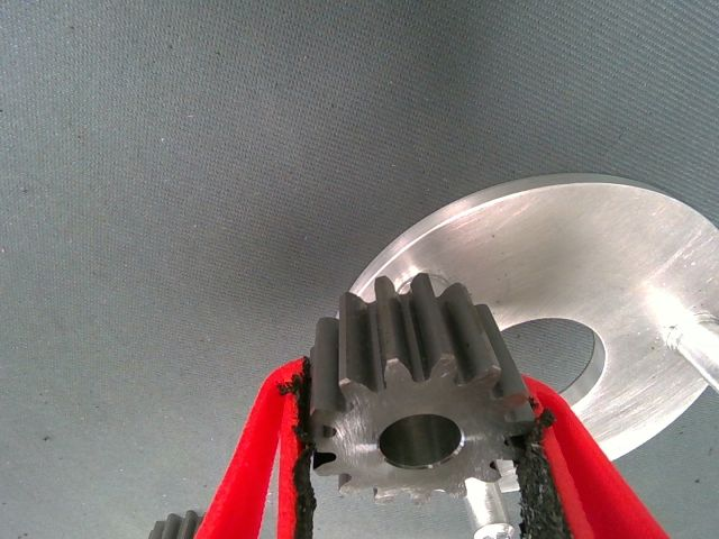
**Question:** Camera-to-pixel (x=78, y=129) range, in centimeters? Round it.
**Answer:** 10 centimeters

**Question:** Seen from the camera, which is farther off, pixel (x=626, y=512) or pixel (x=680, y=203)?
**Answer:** pixel (x=680, y=203)

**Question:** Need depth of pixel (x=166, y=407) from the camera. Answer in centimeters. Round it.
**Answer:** 15 centimeters

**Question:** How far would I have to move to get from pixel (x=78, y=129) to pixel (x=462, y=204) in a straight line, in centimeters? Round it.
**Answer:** 9 centimeters

